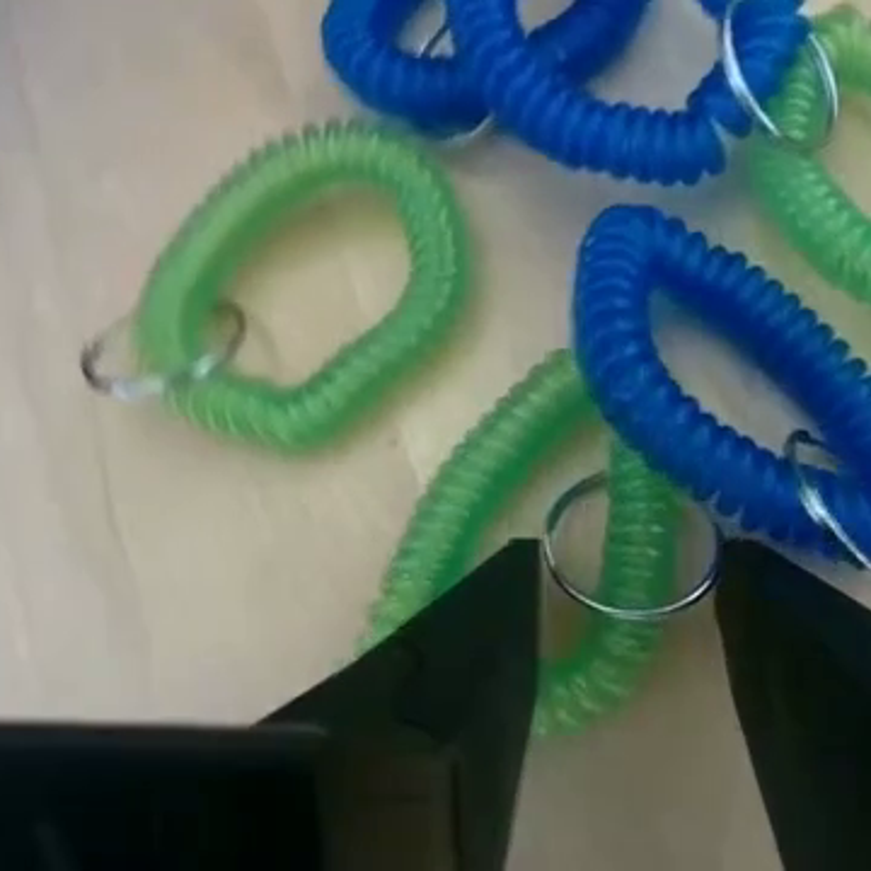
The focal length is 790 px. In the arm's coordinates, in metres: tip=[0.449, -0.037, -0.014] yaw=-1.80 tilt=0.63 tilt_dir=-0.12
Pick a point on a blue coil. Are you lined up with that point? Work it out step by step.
Blue coil: at (741, 390)
Going straight down, the gripper lands at: (625, 580)
Offset right in the image ≈ 0.015 m
Offset up in the image ≈ 0.020 m
Image right, in the arm's axes = (cos(yaw), sin(yaw)) = (cos(-1.80), sin(-1.80)) = (-0.227, -0.974)
Image up, in the arm's axes = (-sin(yaw), cos(yaw)) = (0.974, -0.227)
Move = offset right × image right + offset up × image up = 0.015 × (-0.227, -0.974) + 0.020 × (0.974, -0.227) = (0.016, -0.019) m
Goal = tip + move = (0.449, -0.037) + (0.016, -0.019) = (0.465, -0.056) m
Distance to move = √(0.016² + (-0.019)²) = 0.025 m
Lined up (within 0.02 m)? 0.025 ≥ 0.02, so no
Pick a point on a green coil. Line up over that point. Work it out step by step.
Green coil: at (477, 518)
Going straight down, the gripper lands at: (625, 580)
Offset right in the image ≈ -0.017 m
Offset up in the image ≈ 0.005 m
Image right, in the arm's axes = (cos(yaw), sin(yaw)) = (cos(-1.80), sin(-1.80)) = (-0.227, -0.974)
Image up, in the arm's axes = (-sin(yaw), cos(yaw)) = (0.974, -0.227)
Move = offset right × image right + offset up × image up = -0.017 × (-0.227, -0.974) + 0.005 × (0.974, -0.227) = (0.009, 0.015) m
Goal = tip + move = (0.449, -0.037) + (0.009, 0.015) = (0.458, -0.022) m
Distance to move = √(0.009² + 0.015²) = 0.017 m
Lined up to begin with (within 0.02 m)? 0.017 < 0.02, so yes
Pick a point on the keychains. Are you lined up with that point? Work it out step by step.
Keychains: at (741, 269)
Going straight down, the gripper lands at: (625, 580)
Offset right in the image ≈ 0.014 m
Offset up in the image ≈ 0.031 m
Image right, in the arm's axes = (cos(yaw), sin(yaw)) = (cos(-1.80), sin(-1.80)) = (-0.227, -0.974)
Image up, in the arm's axes = (-sin(yaw), cos(yaw)) = (0.974, -0.227)
Move = offset right × image right + offset up × image up = 0.014 × (-0.227, -0.974) + 0.031 × (0.974, -0.227) = (0.027, -0.021) m
Goal = tip + move = (0.449, -0.037) + (0.027, -0.021) = (0.476, -0.058) m
Distance to move = √(0.027² + (-0.021)²) = 0.034 m
Lined up (within 0.02 m)? 0.034 ≥ 0.02, so no
